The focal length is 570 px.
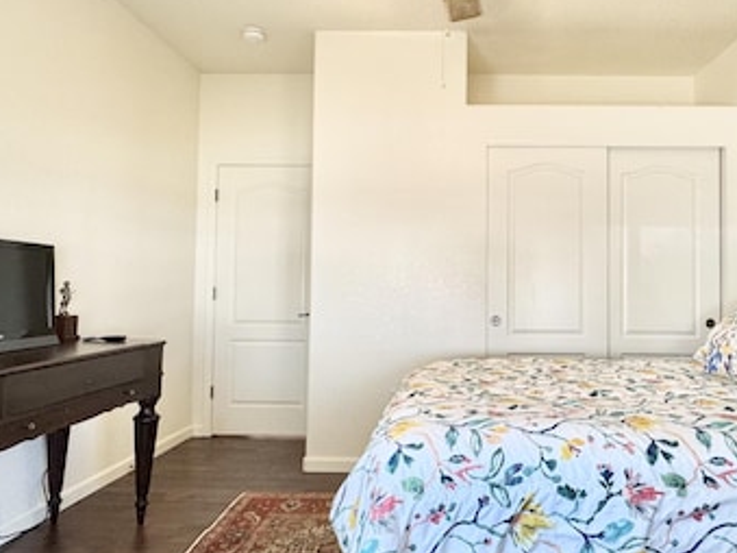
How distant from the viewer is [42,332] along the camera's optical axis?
102 inches

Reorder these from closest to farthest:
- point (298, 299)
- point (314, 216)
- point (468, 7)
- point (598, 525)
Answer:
1. point (598, 525)
2. point (468, 7)
3. point (314, 216)
4. point (298, 299)

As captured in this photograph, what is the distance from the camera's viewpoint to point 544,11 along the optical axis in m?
3.04

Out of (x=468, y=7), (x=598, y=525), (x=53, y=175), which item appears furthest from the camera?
(x=53, y=175)

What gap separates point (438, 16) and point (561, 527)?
9.27ft

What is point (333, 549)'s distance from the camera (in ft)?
7.90

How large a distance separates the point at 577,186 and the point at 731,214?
3.13ft

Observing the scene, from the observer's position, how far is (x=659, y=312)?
10.8 ft

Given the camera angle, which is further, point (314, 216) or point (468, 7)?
point (314, 216)

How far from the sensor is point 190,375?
4.36 metres

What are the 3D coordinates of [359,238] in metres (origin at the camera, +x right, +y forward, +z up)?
(-0.02, 3.48, 0.23)

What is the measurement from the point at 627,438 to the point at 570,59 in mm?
3100

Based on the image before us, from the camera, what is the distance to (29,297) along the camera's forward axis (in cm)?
254

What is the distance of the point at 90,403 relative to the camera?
2322mm

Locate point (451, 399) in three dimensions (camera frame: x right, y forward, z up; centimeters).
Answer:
(27, 174, -37)

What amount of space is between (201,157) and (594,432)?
3738 mm

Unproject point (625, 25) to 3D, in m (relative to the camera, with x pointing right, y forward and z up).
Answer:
(1.50, 3.12, 1.46)

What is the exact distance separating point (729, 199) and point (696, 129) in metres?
0.47

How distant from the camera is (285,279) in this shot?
436 centimetres

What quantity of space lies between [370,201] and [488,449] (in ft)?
7.62

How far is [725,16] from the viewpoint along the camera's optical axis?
2.95 meters

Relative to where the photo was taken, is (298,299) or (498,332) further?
(298,299)

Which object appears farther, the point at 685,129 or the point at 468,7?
the point at 685,129
